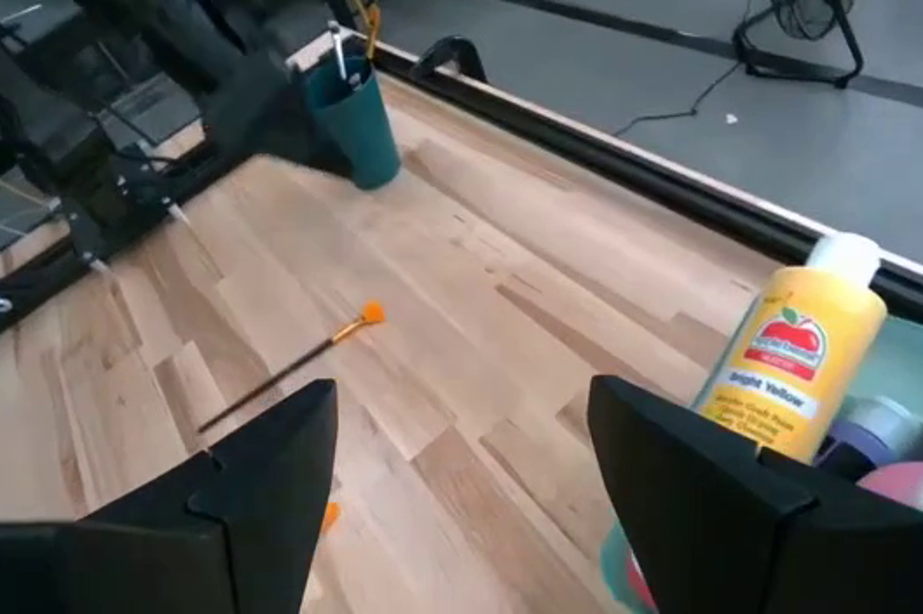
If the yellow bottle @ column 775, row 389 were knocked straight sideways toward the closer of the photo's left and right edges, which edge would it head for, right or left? Right.
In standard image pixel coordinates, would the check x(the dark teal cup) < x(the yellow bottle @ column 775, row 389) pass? Yes.
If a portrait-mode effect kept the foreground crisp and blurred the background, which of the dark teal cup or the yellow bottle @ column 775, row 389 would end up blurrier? The dark teal cup.
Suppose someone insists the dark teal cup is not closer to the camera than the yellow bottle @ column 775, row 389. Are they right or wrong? Right.
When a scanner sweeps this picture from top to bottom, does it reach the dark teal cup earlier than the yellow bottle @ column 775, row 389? Yes.
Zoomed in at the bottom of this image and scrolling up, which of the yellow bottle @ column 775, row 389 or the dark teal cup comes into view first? The yellow bottle.
